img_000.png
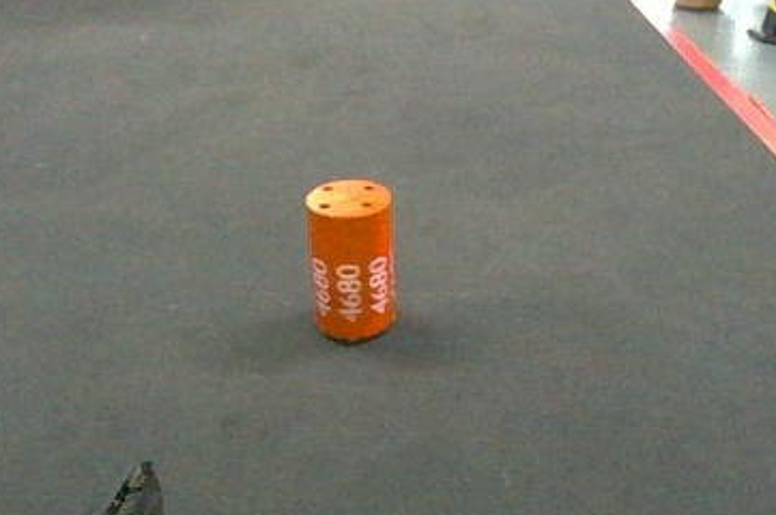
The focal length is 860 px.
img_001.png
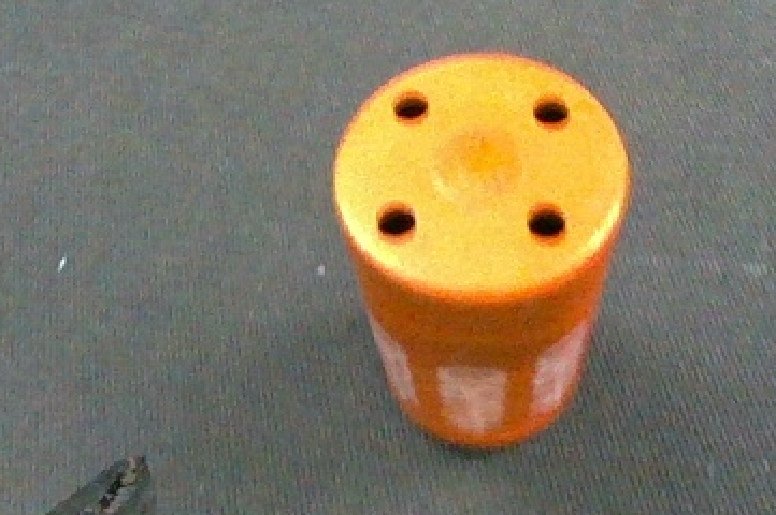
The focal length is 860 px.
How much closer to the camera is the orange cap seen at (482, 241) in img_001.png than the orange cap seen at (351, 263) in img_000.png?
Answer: 32.2 centimetres
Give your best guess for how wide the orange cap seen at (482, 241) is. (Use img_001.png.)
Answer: 4.1 centimetres
